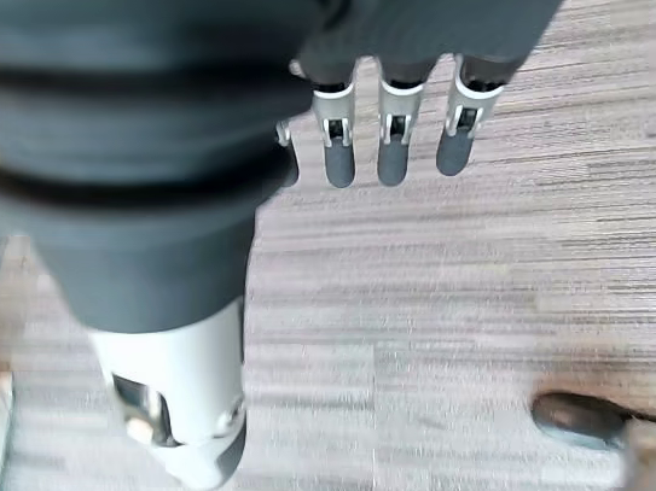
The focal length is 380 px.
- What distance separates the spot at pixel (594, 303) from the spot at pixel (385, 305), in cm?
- 29.7cm
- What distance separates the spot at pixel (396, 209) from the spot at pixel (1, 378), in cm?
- 81.9cm
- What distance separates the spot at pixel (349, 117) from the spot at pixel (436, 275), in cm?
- 49.8cm
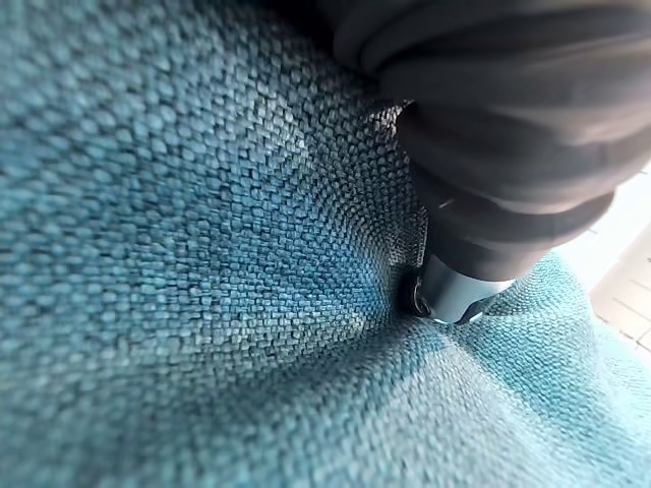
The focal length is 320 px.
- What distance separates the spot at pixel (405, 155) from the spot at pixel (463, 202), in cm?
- 1.8cm
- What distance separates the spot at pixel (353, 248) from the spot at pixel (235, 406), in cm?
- 4.2cm
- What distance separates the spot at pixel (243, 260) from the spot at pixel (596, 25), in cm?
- 6.5cm
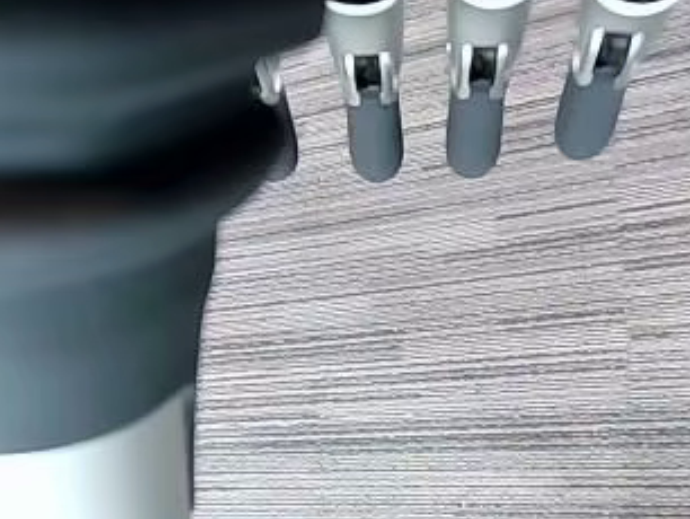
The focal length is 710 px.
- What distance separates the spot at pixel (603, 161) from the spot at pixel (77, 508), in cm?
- 66.2cm
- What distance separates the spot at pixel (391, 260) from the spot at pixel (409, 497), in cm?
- 23.5cm
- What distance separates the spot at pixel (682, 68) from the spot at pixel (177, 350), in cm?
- 69.2cm
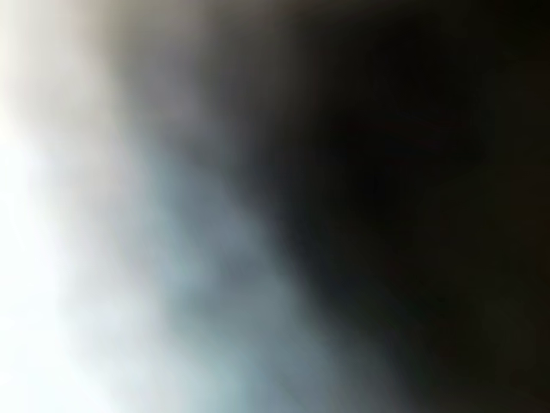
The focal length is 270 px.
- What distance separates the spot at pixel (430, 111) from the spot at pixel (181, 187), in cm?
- 2.6cm
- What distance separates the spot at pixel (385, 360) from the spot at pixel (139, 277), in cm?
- 2.9cm
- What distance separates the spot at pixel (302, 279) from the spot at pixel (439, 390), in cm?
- 2.0cm
